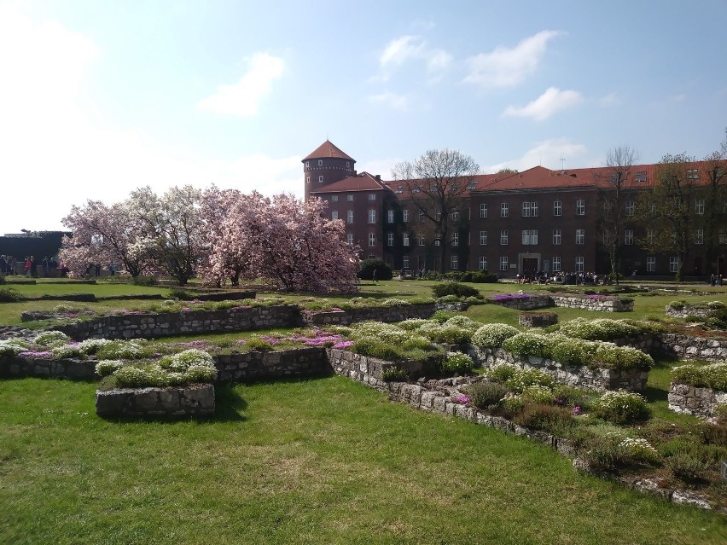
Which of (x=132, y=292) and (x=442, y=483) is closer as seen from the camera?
(x=442, y=483)

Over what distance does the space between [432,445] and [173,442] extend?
380 centimetres

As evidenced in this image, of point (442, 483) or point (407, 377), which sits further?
point (407, 377)

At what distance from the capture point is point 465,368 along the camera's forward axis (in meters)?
11.7

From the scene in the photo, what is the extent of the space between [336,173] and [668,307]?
2367 inches

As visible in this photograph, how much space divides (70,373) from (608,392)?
34.3 ft

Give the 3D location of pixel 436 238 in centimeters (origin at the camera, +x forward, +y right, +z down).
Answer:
(7112, 986, -461)

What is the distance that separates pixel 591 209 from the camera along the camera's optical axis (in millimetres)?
61125

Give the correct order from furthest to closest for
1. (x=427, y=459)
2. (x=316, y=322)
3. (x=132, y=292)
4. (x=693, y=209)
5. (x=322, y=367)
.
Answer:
1. (x=693, y=209)
2. (x=132, y=292)
3. (x=316, y=322)
4. (x=322, y=367)
5. (x=427, y=459)

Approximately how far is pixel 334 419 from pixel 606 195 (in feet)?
200

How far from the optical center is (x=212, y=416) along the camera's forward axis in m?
9.02

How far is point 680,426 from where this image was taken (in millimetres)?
7828

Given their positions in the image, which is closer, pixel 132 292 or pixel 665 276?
pixel 132 292

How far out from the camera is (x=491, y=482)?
257 inches

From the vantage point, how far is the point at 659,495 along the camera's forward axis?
5.95 meters

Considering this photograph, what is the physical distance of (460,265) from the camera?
71188 millimetres

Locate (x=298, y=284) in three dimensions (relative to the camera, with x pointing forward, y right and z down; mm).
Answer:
(33875, -4204, 769)

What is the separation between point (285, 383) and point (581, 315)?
18.9m

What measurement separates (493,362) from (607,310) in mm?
17219

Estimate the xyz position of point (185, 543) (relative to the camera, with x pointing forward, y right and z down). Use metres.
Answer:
(5.05, -1.71, 2.61)

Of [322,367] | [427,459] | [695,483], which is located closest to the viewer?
[695,483]

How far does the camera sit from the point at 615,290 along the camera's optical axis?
125 ft

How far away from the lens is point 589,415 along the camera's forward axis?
26.7 feet
